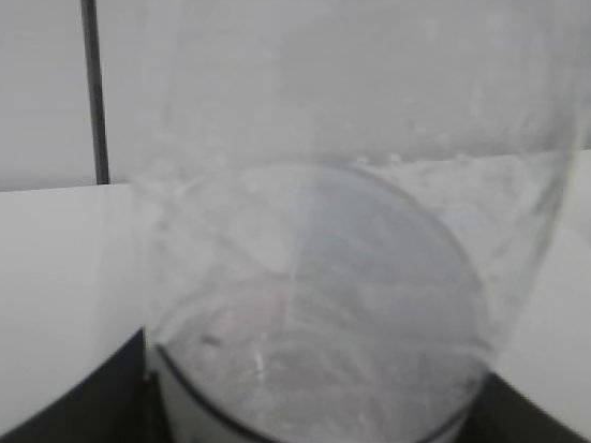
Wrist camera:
If you measured from the camera, how much farther would the spot at pixel (154, 129) be than the spot at pixel (145, 428)? Use a full sentence.
=> The depth of the spot at pixel (154, 129) minus the depth of the spot at pixel (145, 428) comes out to 252 millimetres.
Check the photo: how much farther is the spot at pixel (542, 219) than the spot at pixel (87, 92)? Use a full sentence.
=> With the spot at pixel (87, 92) set to zero depth, the spot at pixel (542, 219) sits at 54 millimetres.
What's the camera depth reading for the spot at pixel (72, 380)? Use a full sentence.
=> Seen from the camera, the spot at pixel (72, 380) lies at a depth of 223 millimetres.
